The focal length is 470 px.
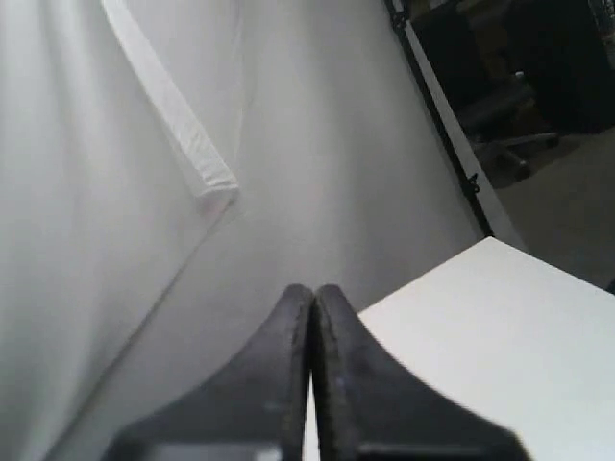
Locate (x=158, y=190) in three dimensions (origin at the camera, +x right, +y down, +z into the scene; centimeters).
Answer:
(-27.5, -3.8, 87.9)

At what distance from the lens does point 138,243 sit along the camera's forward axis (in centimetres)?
87.0

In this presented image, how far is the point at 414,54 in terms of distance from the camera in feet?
3.238

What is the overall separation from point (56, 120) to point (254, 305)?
18.93 inches

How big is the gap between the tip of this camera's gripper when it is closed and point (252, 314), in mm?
831

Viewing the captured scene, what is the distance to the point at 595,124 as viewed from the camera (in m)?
2.344

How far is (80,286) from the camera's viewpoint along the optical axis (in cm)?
84.7

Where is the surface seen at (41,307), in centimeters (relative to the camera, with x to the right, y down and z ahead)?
(-46.2, 16.9, 83.4)

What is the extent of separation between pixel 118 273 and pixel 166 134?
0.881 feet

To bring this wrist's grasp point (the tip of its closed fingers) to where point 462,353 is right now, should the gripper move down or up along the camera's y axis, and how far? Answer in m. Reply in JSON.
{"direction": "down", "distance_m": 0.111}

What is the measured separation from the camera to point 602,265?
4.978 ft

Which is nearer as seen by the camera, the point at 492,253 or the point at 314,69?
the point at 492,253

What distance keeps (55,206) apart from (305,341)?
853mm

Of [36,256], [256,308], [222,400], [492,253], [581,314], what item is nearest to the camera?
[222,400]

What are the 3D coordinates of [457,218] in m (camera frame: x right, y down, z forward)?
(0.327, 0.016, 1.028)

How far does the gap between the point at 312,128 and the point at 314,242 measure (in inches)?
9.02

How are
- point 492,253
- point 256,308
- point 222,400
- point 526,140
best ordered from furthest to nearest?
point 526,140
point 256,308
point 492,253
point 222,400

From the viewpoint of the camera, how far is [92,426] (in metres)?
0.874

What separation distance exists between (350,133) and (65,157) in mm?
525

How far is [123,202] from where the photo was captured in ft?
2.811

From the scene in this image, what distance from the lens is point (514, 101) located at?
8.014 ft

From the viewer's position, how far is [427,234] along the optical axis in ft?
3.313

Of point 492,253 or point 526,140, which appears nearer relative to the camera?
point 492,253

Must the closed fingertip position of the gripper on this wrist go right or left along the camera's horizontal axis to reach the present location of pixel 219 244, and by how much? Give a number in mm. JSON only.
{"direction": "left", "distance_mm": 169}

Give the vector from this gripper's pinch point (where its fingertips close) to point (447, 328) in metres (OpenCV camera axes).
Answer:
(0.154, 0.097, 0.408)

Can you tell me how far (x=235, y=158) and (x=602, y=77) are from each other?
7.157ft

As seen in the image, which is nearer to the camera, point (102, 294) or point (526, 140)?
point (102, 294)
